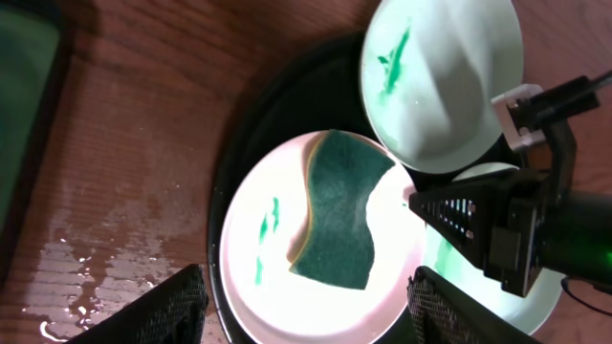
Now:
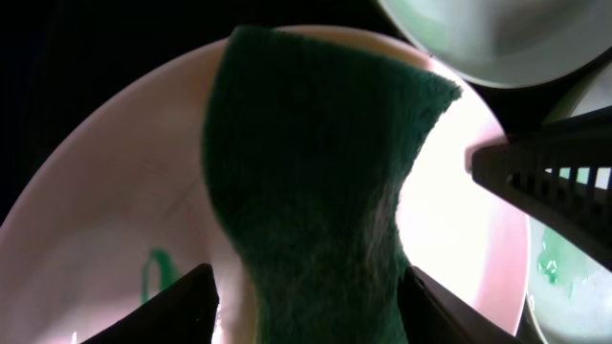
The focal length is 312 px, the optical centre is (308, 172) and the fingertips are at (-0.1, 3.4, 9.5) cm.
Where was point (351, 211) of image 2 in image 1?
[352, 194]
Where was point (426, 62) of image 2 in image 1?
[386, 152]
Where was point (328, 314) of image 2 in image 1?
[339, 226]
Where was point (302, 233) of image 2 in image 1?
[337, 195]
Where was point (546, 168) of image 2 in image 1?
[433, 202]
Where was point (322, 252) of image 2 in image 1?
[342, 202]
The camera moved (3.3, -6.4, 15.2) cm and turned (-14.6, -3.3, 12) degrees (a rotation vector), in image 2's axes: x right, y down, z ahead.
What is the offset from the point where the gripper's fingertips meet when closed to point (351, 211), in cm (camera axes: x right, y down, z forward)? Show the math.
In image 1: (352, 194)
Lens distortion: small
Corrected for the turn = (352, 194) rotated by (14.6, 3.3, -12) degrees = (367, 102)
Disparity in y = 102 - 211 = -109 px
Pixels from centre = 102 - 172 = -70 px
Depth = (focal length · move down - pixels from centre · move ahead) / disparity = (312 · (-6.4) - (-70) · 15.2) / (-109) = (-1996.8 - (-1064)) / (-109) = -932.8 / (-109) = 8.6 cm
Right of the camera = (x - centre x) · depth / focal length = (351 - 308) · 8.6 / 312 = 1.2 cm
Down from the camera = (y - centre y) · depth / focal length = (211 - 172) · 8.6 / 312 = 1.1 cm
From the fingertips = (right, down, depth) - fingertips = (1.2, 1.1, 8.6) - (-0.1, 3.4, 9.5) = (1.3, -2.3, -0.9) cm
Would closing now pinch that exact spot? no
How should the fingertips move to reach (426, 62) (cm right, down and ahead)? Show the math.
In image 1: (386, 152)
Lens distortion: small
Corrected for the turn = (386, 152) rotated by (14.6, 3.3, -12) degrees = (395, 49)
Disparity in x = 395 - 426 = -31 px
Pixels from centre = 395 - 308 = 87 px
Depth = (focal length · move right - pixels from centre · move ahead) / disparity = (312 · 3.3 - 87 · 15.2) / (-31) = (1029.6 - 1322.4) / (-31) = -292.8 / (-31) = 9.4 cm
Right of the camera = (x - centre x) · depth / focal length = (426 - 308) · 9.4 / 312 = 3.6 cm
Down from the camera = (y - centre y) · depth / focal length = (62 - 172) · 9.4 / 312 = -3.3 cm
From the fingertips = (right, down, depth) - fingertips = (3.6, -3.3, 9.4) - (-0.1, 3.4, 9.5) = (3.7, -6.7, -0.1) cm
Would closing now pinch that exact spot? no
